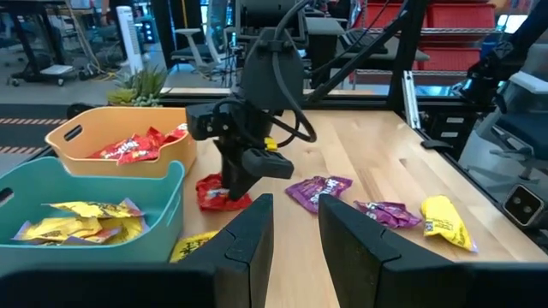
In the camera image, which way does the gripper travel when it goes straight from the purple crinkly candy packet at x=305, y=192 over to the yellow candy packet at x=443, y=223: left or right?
right

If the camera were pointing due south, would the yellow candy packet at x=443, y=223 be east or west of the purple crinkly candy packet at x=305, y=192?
west

